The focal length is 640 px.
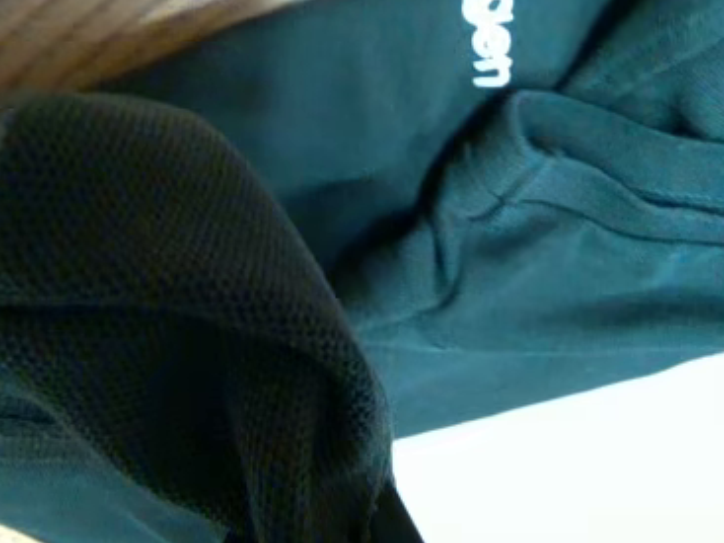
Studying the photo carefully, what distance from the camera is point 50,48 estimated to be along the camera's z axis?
0.16 metres

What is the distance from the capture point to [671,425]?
28.5cm

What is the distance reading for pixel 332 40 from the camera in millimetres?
157

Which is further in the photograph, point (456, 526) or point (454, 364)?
point (456, 526)

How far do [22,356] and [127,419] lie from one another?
1.5cm

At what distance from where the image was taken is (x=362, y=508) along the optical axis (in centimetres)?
8.2

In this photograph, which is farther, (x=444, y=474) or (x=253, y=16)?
(x=444, y=474)

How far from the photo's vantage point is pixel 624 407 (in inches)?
10.73

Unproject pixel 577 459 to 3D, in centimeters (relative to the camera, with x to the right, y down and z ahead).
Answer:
(9.5, 8.3, 28.7)

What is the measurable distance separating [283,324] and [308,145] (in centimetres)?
9.9

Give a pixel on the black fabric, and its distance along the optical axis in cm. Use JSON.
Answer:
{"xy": [200, 354], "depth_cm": 8.3}

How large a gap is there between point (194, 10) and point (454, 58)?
0.218 feet

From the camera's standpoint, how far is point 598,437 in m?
0.28

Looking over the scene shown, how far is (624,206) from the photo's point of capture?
16.6cm

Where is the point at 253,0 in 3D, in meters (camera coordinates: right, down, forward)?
(-0.028, -0.068, 0.161)

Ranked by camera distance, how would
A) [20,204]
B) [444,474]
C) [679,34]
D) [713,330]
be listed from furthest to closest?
[444,474] → [713,330] → [679,34] → [20,204]

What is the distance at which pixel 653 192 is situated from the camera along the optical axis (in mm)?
165

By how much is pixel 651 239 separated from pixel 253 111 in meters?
0.11
